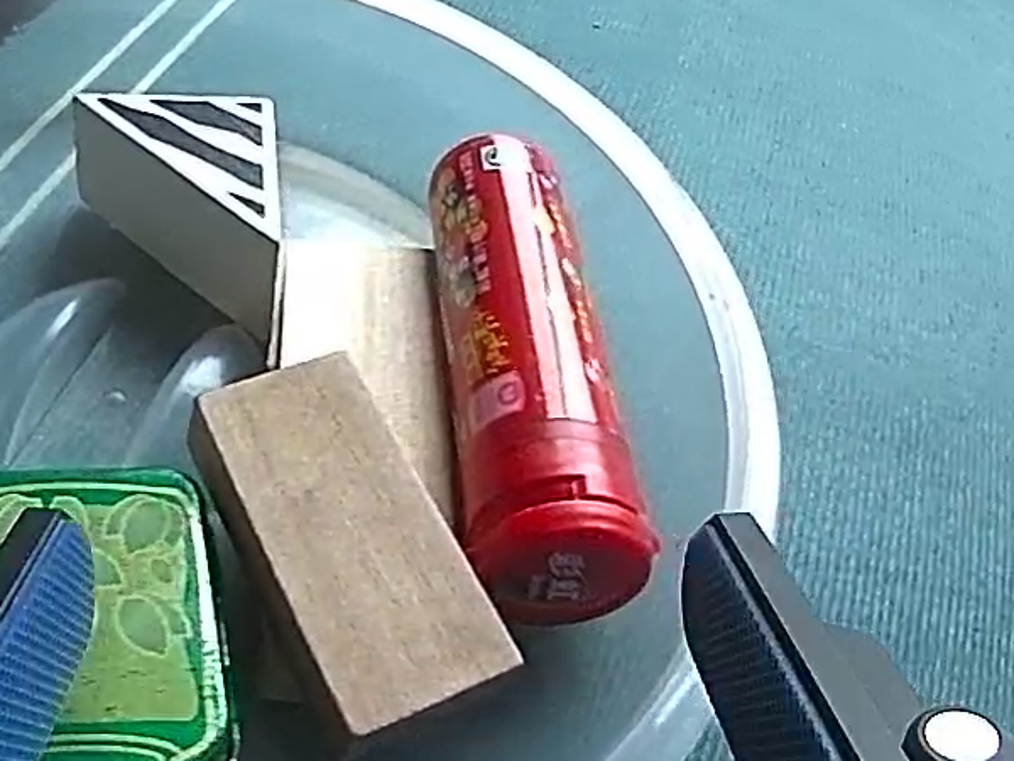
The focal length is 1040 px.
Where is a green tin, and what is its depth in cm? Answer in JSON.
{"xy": [136, 677], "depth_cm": 12.8}
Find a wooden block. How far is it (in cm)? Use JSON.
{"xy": [355, 567], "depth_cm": 14.0}
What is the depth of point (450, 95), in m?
0.234
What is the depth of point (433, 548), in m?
0.144
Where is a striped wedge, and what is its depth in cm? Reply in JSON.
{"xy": [178, 186], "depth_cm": 19.2}
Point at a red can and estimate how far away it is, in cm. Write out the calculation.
Pixel: (533, 381)
Edges: (447, 401), (607, 358)
Apparent span = sqrt((607 - 447)**2 + (401 - 358)**2) = 166 px
True span ~ 2.7 cm
Distance from the camera = focal length * true span / apparent span = 1040 * 2.7 / 166 = 16.9 cm
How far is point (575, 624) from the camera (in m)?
0.163
